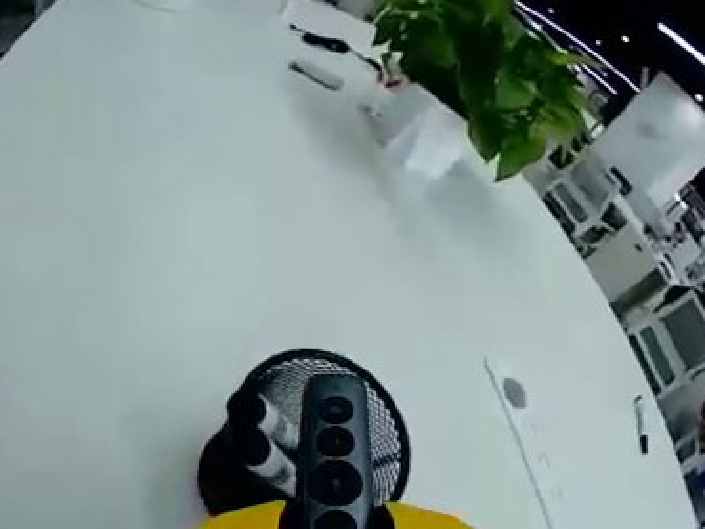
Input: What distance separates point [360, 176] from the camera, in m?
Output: 0.535 m
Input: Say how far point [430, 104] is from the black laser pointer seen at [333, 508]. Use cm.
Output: 56.1 cm
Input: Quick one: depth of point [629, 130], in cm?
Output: 398.8 cm
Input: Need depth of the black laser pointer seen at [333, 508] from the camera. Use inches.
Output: 3.6 in
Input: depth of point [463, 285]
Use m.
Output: 0.494 m
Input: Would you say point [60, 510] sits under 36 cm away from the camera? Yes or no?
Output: yes
